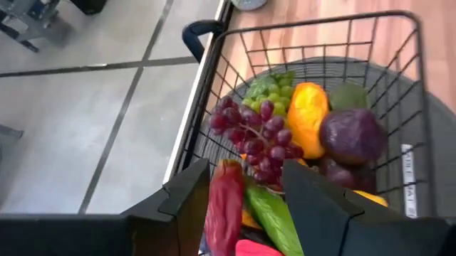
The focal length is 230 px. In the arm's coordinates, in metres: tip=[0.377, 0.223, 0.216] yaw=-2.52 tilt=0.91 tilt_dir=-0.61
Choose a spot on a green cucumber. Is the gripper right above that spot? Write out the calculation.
Green cucumber: at (274, 220)
Where the gripper would land: (307, 221)
Error right in the picture ≈ -0.018 m
Error up in the picture ≈ -0.009 m
Picture right, in the arm's axes = (cos(yaw), sin(yaw)) = (cos(-2.52), sin(-2.52)) = (-0.813, -0.582)
Picture up, in the arm's axes = (-sin(yaw), cos(yaw)) = (0.582, -0.813)
Move = error right · picture right + error up · picture up = -0.018 · (-0.813, -0.582) + (-0.009) · (0.582, -0.813) = (0.009, 0.018) m
Target = tip + move = (0.377, 0.223) + (0.009, 0.018) = (0.386, 0.241) m
Length of the move = √(0.009² + 0.018²) = 0.02012 m
Lined up (within 0.02 m)? 0.02012 ≥ 0.02, so no
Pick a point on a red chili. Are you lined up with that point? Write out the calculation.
Red chili: at (222, 206)
Where the gripper would land: (307, 221)
Error right in the picture ≈ -0.069 m
Error up in the picture ≈ 0.006 m
Picture right, in the arm's axes = (cos(yaw), sin(yaw)) = (cos(-2.52), sin(-2.52)) = (-0.813, -0.582)
Picture up, in the arm's axes = (-sin(yaw), cos(yaw)) = (0.582, -0.813)
Move = error right · picture right + error up · picture up = -0.069 · (-0.813, -0.582) + 0.006 · (0.582, -0.813) = (0.060, 0.035) m
Target = tip + move = (0.377, 0.223) + (0.060, 0.035) = (0.437, 0.258) m
Length of the move = √(0.060² + 0.035²) = 0.069 m
Lined up (within 0.02 m)? 0.069 ≥ 0.02, so no
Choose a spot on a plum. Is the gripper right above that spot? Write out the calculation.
Plum: at (350, 136)
Where the gripper would land: (307, 221)
Error right in the picture ≈ 0.062 m
Error up in the picture ≈ 0.064 m
Picture right, in the arm's axes = (cos(yaw), sin(yaw)) = (cos(-2.52), sin(-2.52)) = (-0.813, -0.582)
Picture up, in the arm's axes = (-sin(yaw), cos(yaw)) = (0.582, -0.813)
Move = error right · picture right + error up · picture up = 0.062 · (-0.813, -0.582) + 0.064 · (0.582, -0.813) = (-0.013, -0.088) m
Target = tip + move = (0.377, 0.223) + (-0.013, -0.088) = (0.364, 0.135) m
Length of the move = √((-0.013)² + (-0.088)²) = 0.089 m
Lined up (within 0.02 m)? 0.089 ≥ 0.02, so no
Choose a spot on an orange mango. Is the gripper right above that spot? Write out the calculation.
Orange mango: at (307, 116)
Where the gripper would land: (307, 221)
Error right in the picture ≈ 0.024 m
Error up in the picture ≈ 0.113 m
Picture right, in the arm's axes = (cos(yaw), sin(yaw)) = (cos(-2.52), sin(-2.52)) = (-0.813, -0.582)
Picture up, in the arm's axes = (-sin(yaw), cos(yaw)) = (0.582, -0.813)
Move = error right · picture right + error up · picture up = 0.024 · (-0.813, -0.582) + 0.113 · (0.582, -0.813) = (0.046, -0.106) m
Target = tip + move = (0.377, 0.223) + (0.046, -0.106) = (0.423, 0.117) m
Length of the move = √(0.046² + (-0.106)²) = 0.116 m
Lined up (within 0.02 m)? 0.116 ≥ 0.02, so no
